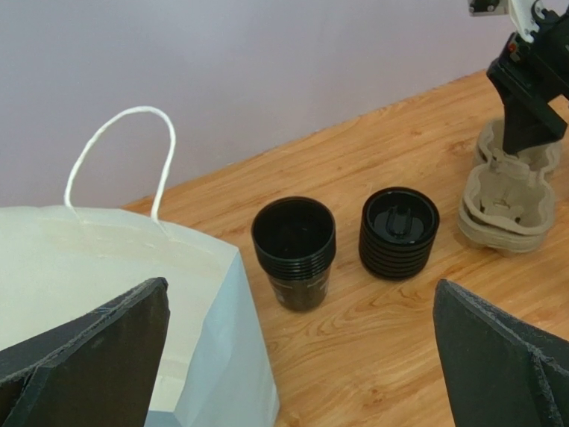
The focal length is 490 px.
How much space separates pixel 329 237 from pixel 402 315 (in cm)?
13.8

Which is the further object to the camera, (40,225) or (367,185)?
(367,185)

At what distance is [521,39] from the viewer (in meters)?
0.454

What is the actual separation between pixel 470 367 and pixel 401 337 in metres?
0.467

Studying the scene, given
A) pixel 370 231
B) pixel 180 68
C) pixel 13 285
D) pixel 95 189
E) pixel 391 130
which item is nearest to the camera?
pixel 13 285

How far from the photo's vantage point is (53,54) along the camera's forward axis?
56.6cm

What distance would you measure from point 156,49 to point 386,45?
0.357 m

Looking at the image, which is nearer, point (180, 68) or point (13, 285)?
point (13, 285)

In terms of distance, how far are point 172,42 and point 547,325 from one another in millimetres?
568

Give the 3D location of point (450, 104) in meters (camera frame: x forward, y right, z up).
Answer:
(0.837, 0.288, 0.189)

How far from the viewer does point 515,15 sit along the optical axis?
45.2 cm

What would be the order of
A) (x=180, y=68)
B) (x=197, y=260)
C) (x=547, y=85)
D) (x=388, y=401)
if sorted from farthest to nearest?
(x=180, y=68) → (x=388, y=401) → (x=547, y=85) → (x=197, y=260)

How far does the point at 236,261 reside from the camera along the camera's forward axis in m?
0.322

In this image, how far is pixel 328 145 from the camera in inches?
31.21

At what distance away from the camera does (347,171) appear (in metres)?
0.749

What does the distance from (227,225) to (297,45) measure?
0.901 ft

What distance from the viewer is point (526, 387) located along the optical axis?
8.4cm

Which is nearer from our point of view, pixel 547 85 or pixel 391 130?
pixel 547 85

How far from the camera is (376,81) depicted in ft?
2.632

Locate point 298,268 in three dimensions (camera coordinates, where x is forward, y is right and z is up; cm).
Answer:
(49.7, 1.5, -5.7)

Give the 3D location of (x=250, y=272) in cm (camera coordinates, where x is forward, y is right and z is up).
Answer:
(64.0, -4.5, -7.9)

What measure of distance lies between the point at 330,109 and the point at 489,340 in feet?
2.380

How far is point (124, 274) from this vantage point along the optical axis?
410 millimetres
